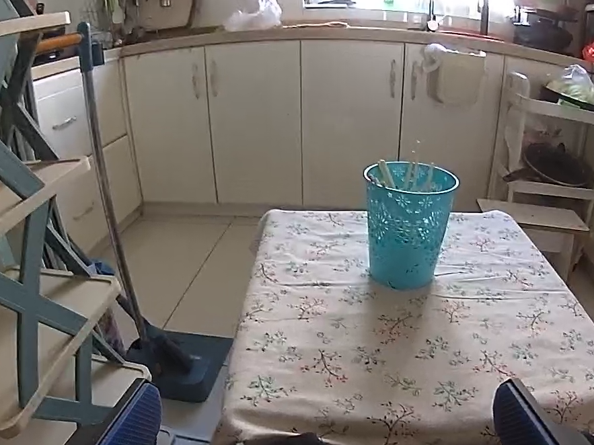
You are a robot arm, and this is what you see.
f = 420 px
Q: Is the turquoise basket seen at [411, 226] too wide to fit between the fingers when they open to 70 mm?
A: yes
Q: Assuming the camera doesn't move, which way should the turquoise basket seen at [411, 226] be pushed sideways so it sits in the horizontal centre of the image?
A: left
